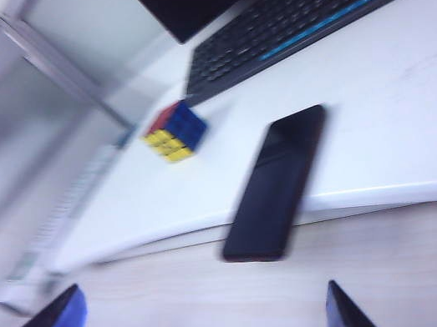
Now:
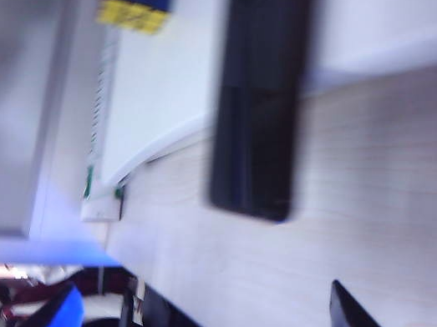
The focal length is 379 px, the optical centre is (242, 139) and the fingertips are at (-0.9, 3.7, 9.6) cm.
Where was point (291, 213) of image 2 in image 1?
[283, 256]
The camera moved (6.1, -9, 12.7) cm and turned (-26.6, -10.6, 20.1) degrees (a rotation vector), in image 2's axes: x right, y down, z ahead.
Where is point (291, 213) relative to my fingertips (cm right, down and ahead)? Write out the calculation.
In image 1: (283, 256)
Lens distortion: small
With the camera's turn undone = (283, 256) rotated by (26.6, 10.6, -20.1) degrees = (362, 46)
Parallax in y = 46 - 213 = -167 px
Pixels from centre = 46 - 139 = -93 px
Depth = (focal length × move down - pixels from centre × move ahead) / parallax = (379 × (-9) - (-93) × 12.7) / (-167) = (-3411 - (-1181.1)) / (-167) = -2229.9 / (-167) = 13.4 cm
Right of the camera = (x - centre x) × depth / focal length = (291 - 242) × 13.4 / 379 = 1.7 cm
Down from the camera = (y - centre y) × depth / focal length = (213 - 139) × 13.4 / 379 = 2.6 cm
Offset = (right, down, depth) - fingertips = (1.7, 2.6, 13.4) - (-0.9, 3.7, 9.6) = (2.6, -1.1, 3.8) cm
Would closing now pinch that exact spot? no
